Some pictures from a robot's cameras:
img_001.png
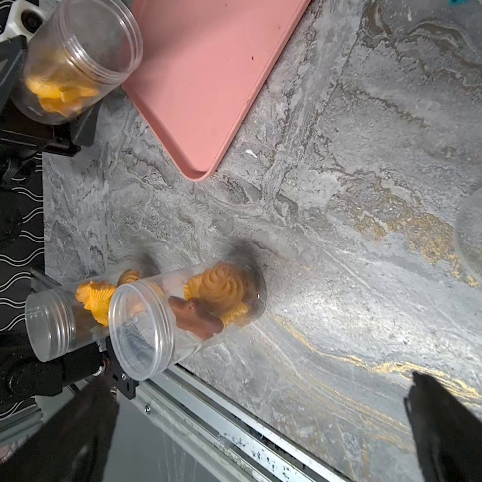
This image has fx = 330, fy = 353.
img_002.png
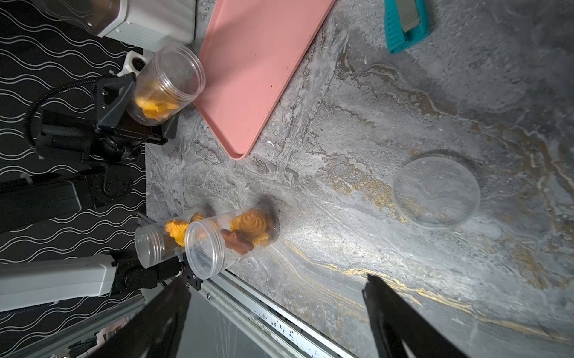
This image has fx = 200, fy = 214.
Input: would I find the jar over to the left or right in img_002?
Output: left
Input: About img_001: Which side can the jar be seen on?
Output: left
